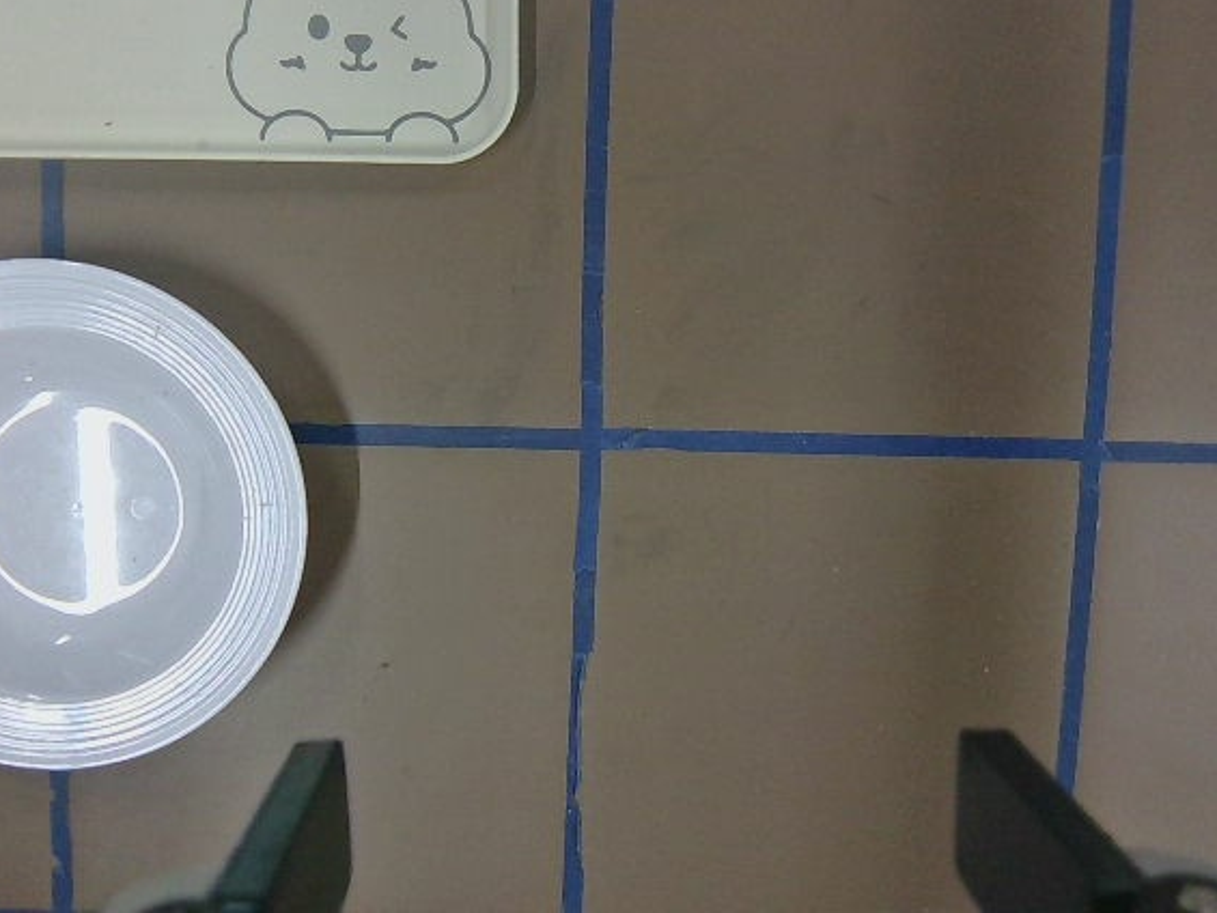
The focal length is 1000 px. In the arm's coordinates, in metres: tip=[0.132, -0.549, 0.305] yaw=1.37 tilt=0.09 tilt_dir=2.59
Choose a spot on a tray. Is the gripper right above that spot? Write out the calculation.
Tray: pixel (85, 18)
Spot straight below the gripper: (578, 502)
Error right in the picture ~ -0.213 m
Error up in the picture ~ 0.221 m
Picture right, in the arm's axes = (cos(yaw), sin(yaw)) = (cos(1.37), sin(1.37)) = (0.199, 0.980)
Picture up, in the arm's axes = (-sin(yaw), cos(yaw)) = (-0.980, 0.199)
Move = error right * picture right + error up * picture up = -0.213 * (0.199, 0.980) + 0.221 * (-0.980, 0.199) = (-0.259, -0.165) m
Goal = tip + move = (0.132, -0.549) + (-0.259, -0.165) = (-0.127, -0.714) m
Length of the move = sqrt((-0.259)**2 + (-0.165)**2) = 0.307 m
Lined up (within 0.02 m)? 0.307 >= 0.02, so no
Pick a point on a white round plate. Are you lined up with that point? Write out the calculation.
White round plate: pixel (95, 520)
Spot straight below the gripper: (578, 502)
Error right in the picture ~ -0.222 m
Error up in the picture ~ -0.002 m
Picture right, in the arm's axes = (cos(yaw), sin(yaw)) = (cos(1.37), sin(1.37)) = (0.199, 0.980)
Picture up, in the arm's axes = (-sin(yaw), cos(yaw)) = (-0.980, 0.199)
Move = error right * picture right + error up * picture up = -0.222 * (0.199, 0.980) + (-0.002) * (-0.980, 0.199) = (-0.042, -0.218) m
Goal = tip + move = (0.132, -0.549) + (-0.042, -0.218) = (0.090, -0.767) m
Length of the move = sqrt((-0.042)**2 + (-0.218)**2) = 0.222 m
Lined up (within 0.02 m)? 0.222 >= 0.02, so no
